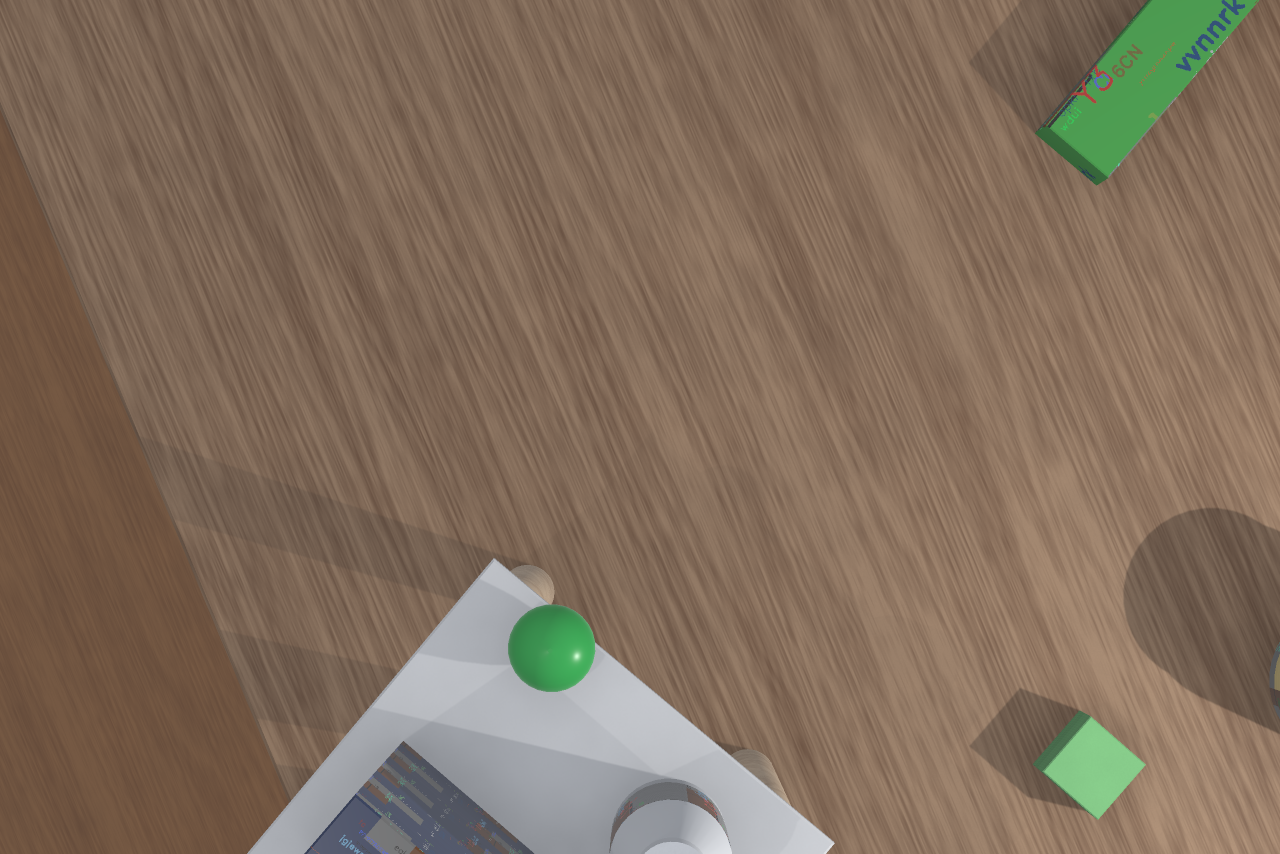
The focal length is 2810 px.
the ball near [551, 648] depth (m): 1.2
the block near [1089, 764] camera depth (m): 1.5
distance from camera to the spot at [1077, 89] (m): 1.5
the spot at [478, 769] distance from lens (m): 1.2
closer to viewer the spot at [622, 407] vs the spot at [689, 786]: spot at [689, 786]
the spot at [209, 26] depth (from camera) (m): 1.5
estimated 3D distance, the spot at [479, 99] to the ball near [551, 648] (m): 0.4
the spot at [478, 769] / the block near [1089, 764] distance (m): 0.4
